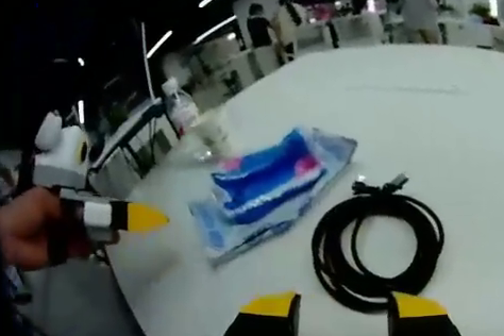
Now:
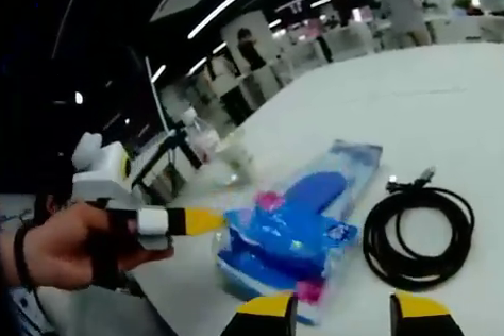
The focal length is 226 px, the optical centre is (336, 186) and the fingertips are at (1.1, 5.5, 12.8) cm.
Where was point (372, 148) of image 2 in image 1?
[346, 141]
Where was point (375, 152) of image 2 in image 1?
[349, 146]
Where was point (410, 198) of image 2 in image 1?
[376, 203]
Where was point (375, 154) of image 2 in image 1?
[348, 149]
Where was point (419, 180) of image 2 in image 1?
[389, 185]
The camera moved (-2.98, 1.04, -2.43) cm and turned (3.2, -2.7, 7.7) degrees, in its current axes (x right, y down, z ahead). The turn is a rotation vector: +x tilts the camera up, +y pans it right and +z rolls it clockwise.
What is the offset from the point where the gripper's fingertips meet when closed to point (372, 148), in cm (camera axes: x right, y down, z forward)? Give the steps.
In image 1: (346, 141)
Lens distortion: small
Without the rotation = (346, 141) rotated by (-3.2, 2.7, -7.7) degrees = (351, 152)
Parallax in x = 351 − 372 = -21 px
Pixels from centre = 351 − 336 = 15 px
Depth = (focal length × move right − pixels from centre × move ahead) / parallax = (226 × (-2.98) − 15 × (-2.43)) / (-21) = (-673.48 − (-36.45)) / (-21) = -637.03 / (-21) = 30.3 cm
Right of the camera ≈ 4.9 cm
Down from the camera ≈ -5.3 cm
Offset = (right, down, depth) − fingertips = (4.9, -5.3, 30.3) − (1.1, 5.5, 12.8) = (3.8, -10.8, 17.5) cm
Between the fingers? no
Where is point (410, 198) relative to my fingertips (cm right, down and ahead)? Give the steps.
In image 1: (376, 203)
Lens distortion: too large to triangulate
Depth by eye ≈ 23.1 cm
Right of the camera ≈ 7.9 cm
Down from the camera ≈ 1.2 cm
Offset = (right, down, depth) − fingertips = (7.9, 1.2, 23.1) − (1.1, 5.5, 12.8) = (6.8, -4.3, 10.3) cm
Between the fingers? no
